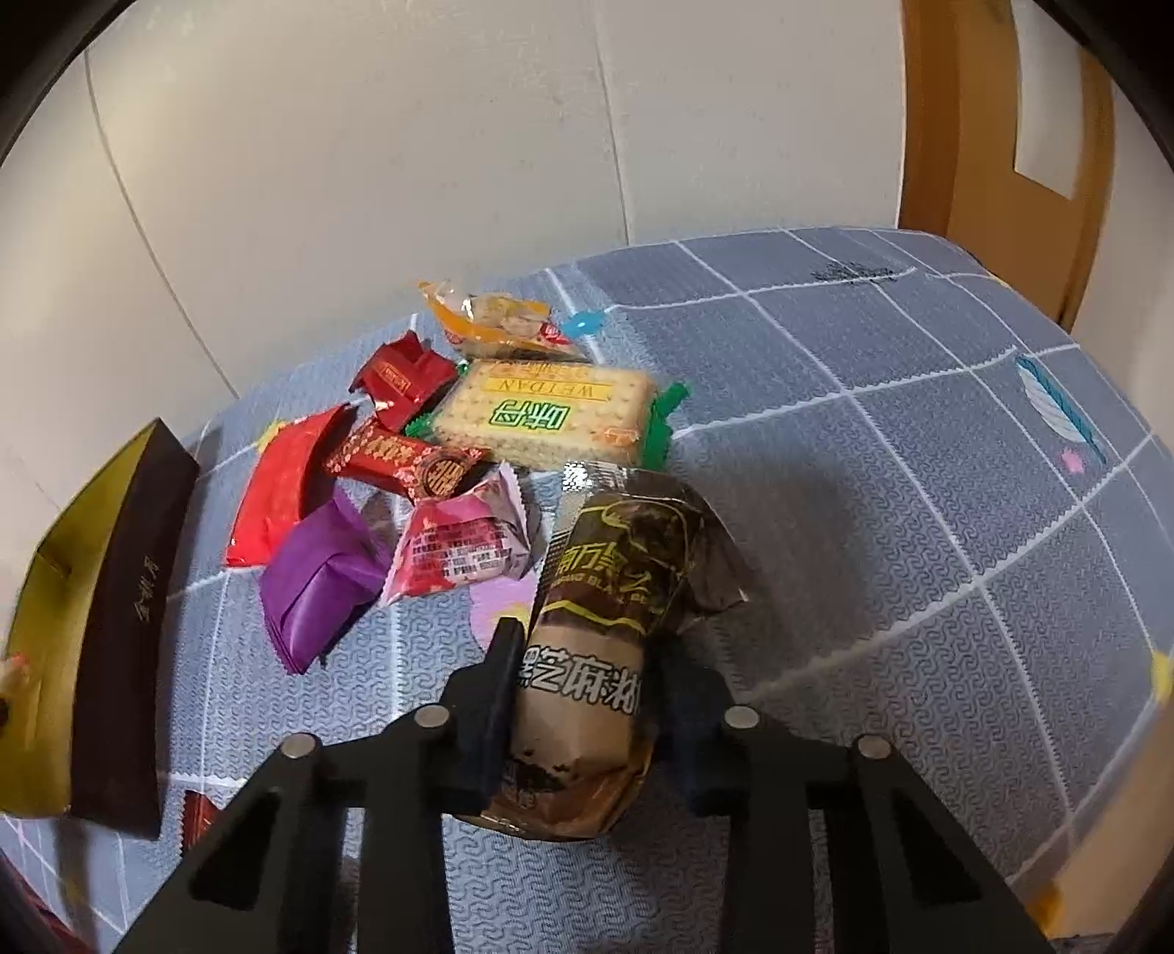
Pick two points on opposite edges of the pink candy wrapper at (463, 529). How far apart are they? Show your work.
True size ≈ 4.4 cm
Opposite edges: (398, 542), (524, 518)
Size in pixels = √((524 − 398)² + (542 − 518)²) = 128 px
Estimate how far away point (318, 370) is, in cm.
27.8
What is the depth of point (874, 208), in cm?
34.4
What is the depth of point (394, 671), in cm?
13.7
